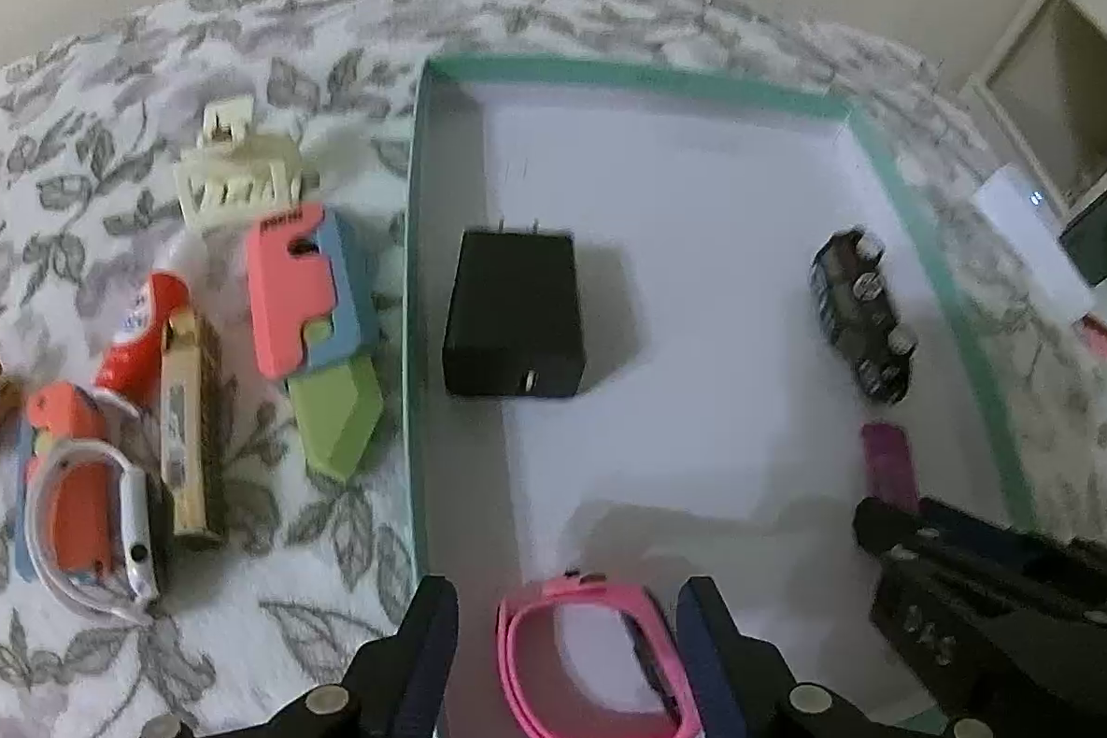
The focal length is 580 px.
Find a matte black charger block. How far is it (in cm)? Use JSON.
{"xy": [515, 313], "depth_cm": 16.9}
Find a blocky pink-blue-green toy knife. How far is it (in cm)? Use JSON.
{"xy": [319, 336], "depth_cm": 17.2}
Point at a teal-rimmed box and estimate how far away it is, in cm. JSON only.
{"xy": [921, 215], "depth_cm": 22.3}
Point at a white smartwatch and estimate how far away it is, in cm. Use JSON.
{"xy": [99, 532], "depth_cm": 14.4}
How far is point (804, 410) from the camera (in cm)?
20.6
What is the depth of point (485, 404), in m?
0.188
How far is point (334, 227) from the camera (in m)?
0.187
